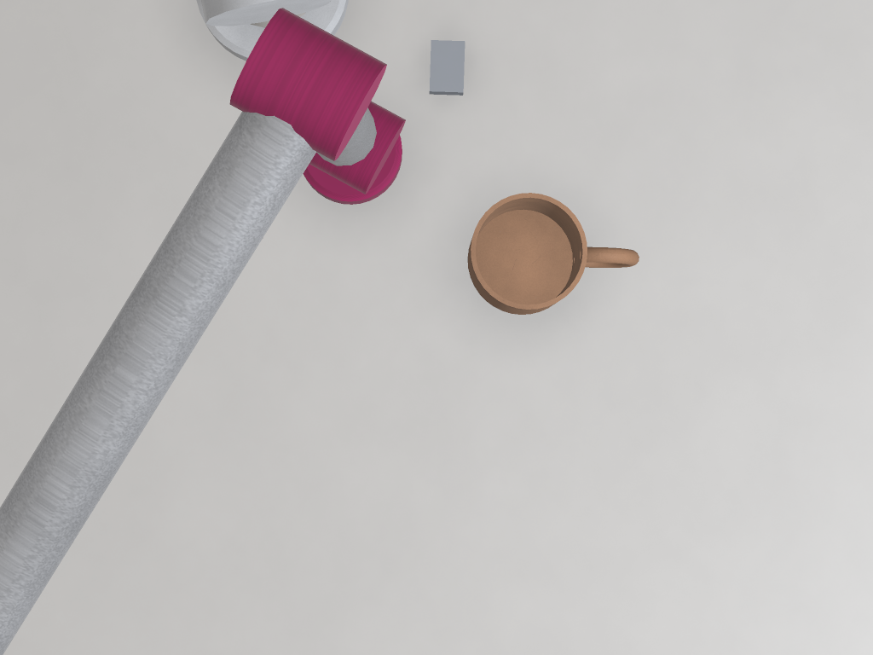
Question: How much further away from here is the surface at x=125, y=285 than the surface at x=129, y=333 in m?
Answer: About 0.48 meters.

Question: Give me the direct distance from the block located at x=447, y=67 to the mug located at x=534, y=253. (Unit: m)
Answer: About 0.14 meters.

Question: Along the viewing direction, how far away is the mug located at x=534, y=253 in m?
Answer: About 1.79 meters.

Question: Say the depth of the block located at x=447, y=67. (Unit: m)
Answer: About 1.78 meters.

